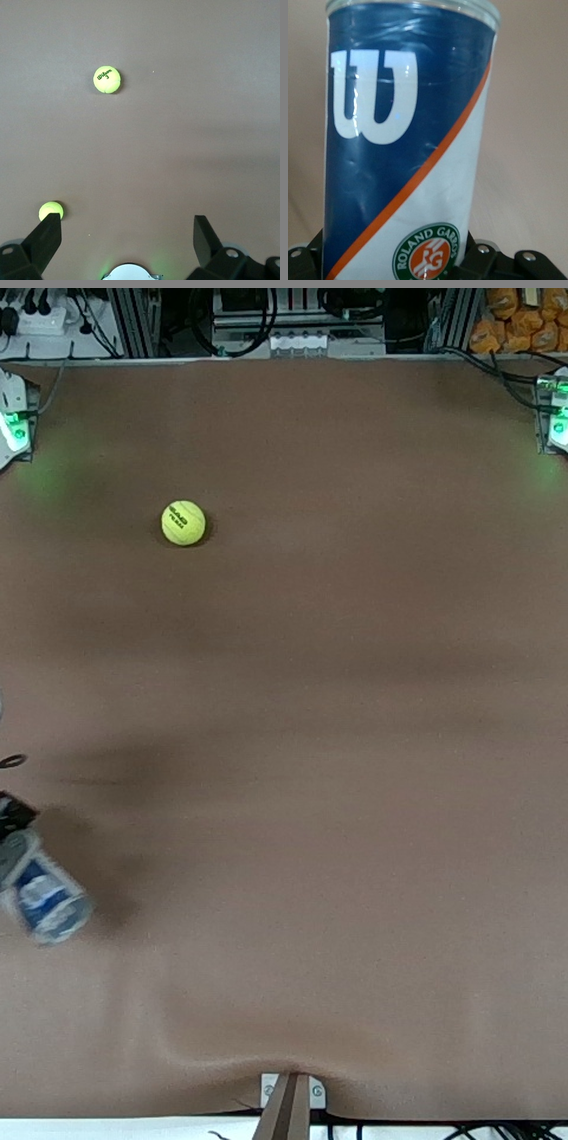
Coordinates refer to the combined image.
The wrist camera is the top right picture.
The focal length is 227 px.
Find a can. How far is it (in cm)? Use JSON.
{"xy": [405, 141], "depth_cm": 8.5}
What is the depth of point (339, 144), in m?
0.091
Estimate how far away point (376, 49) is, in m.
0.081
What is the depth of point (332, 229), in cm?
9.6
